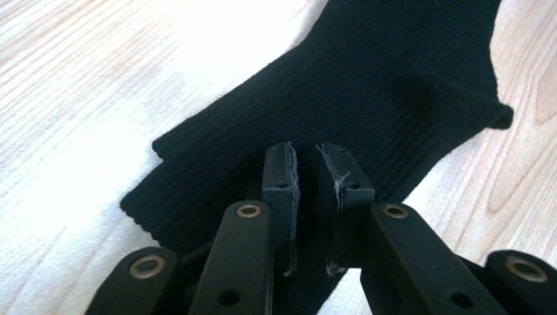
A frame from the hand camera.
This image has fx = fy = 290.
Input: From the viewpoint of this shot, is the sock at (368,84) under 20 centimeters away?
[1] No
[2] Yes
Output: [2] Yes
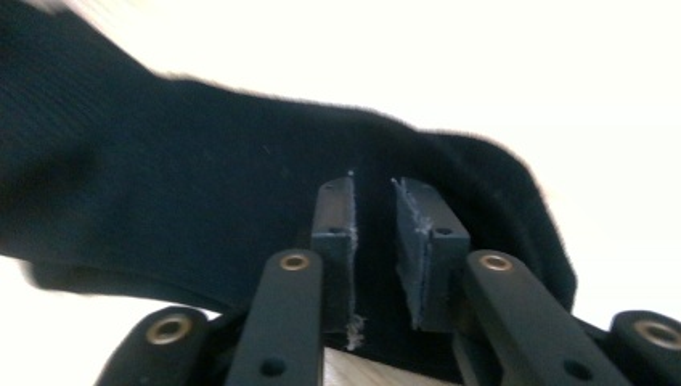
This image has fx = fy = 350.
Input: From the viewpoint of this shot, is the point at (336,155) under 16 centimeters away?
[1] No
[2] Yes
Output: [2] Yes
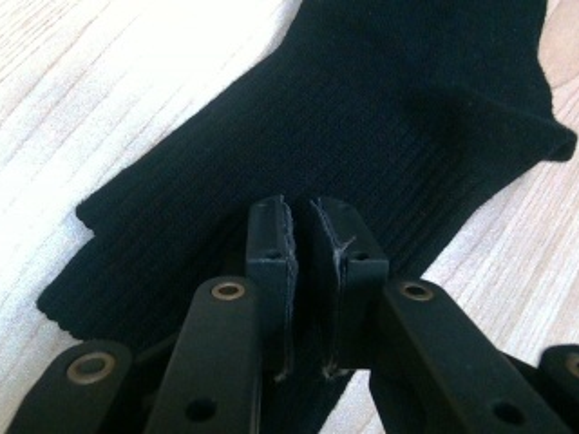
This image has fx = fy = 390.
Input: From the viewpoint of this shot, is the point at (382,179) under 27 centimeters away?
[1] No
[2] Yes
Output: [2] Yes
